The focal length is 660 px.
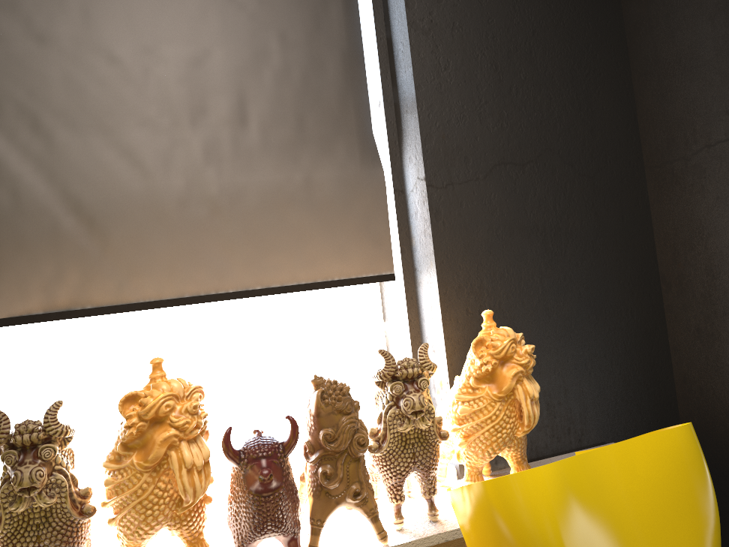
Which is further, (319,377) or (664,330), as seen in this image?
(664,330)

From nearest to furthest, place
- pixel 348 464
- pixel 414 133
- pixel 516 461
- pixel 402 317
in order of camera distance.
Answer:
pixel 348 464 → pixel 516 461 → pixel 414 133 → pixel 402 317

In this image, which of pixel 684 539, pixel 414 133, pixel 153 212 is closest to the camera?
pixel 684 539

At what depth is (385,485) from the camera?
2172 mm

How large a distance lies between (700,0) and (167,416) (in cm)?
252

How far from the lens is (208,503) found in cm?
193

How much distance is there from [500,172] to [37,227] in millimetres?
1781

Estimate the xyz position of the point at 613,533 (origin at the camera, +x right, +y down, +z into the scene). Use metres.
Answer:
(0.57, 0.59, 1.56)

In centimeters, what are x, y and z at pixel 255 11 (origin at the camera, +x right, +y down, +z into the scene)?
(-44, -106, 262)

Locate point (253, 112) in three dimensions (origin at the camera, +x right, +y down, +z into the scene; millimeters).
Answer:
(-442, -640, 2605)

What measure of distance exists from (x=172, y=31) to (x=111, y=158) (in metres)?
0.55

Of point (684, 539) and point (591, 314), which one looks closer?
point (684, 539)

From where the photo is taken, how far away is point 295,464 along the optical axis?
2.90 meters

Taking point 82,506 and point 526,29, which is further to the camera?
point 526,29

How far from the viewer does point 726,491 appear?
9.27 ft

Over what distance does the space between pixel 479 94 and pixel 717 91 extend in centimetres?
93

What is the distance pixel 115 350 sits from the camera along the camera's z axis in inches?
105

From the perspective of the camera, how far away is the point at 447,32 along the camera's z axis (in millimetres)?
2670

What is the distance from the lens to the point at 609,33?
2.96 m

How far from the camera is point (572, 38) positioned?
114 inches

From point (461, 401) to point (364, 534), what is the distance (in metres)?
0.52

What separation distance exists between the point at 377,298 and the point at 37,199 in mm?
1468

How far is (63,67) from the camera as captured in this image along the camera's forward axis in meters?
2.36
